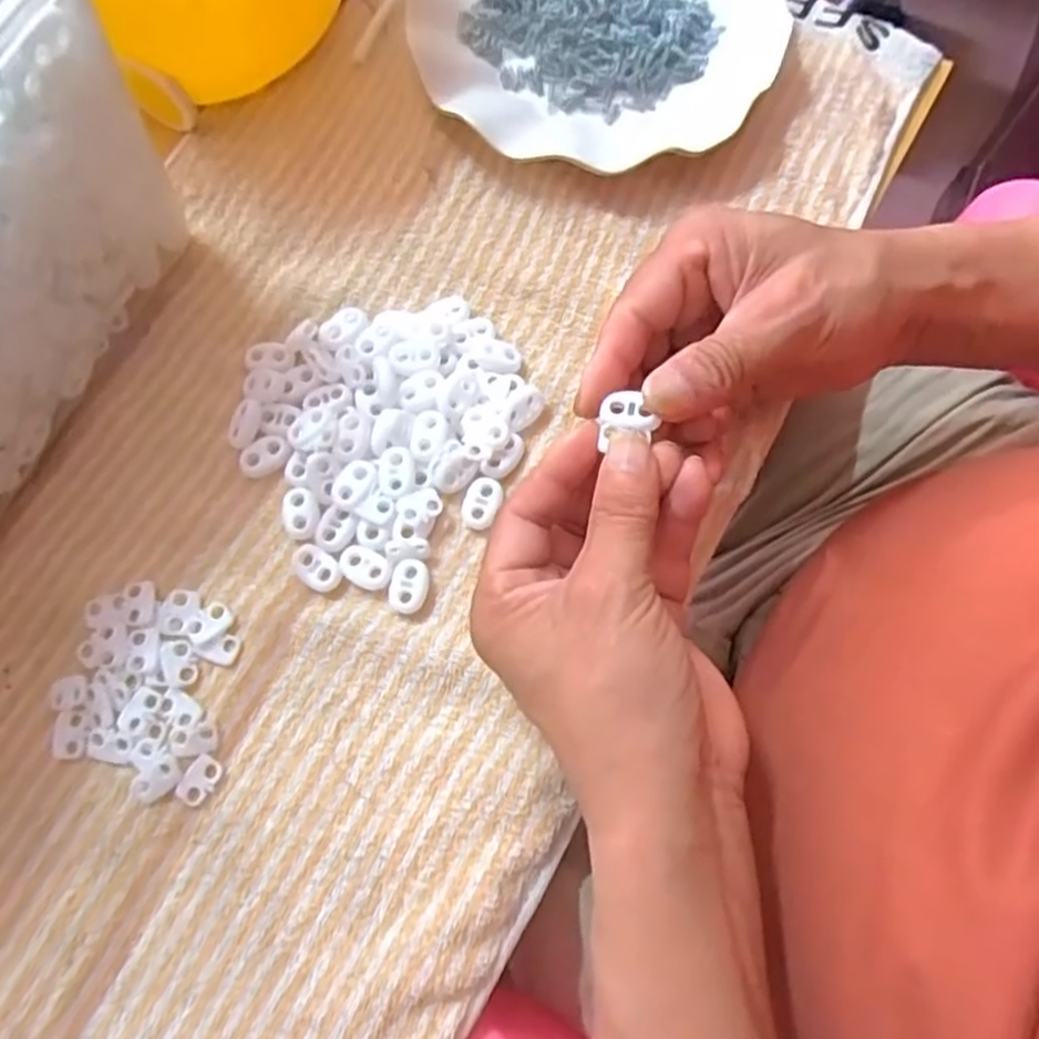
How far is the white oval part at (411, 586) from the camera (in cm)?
30.7
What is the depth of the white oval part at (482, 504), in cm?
31.6
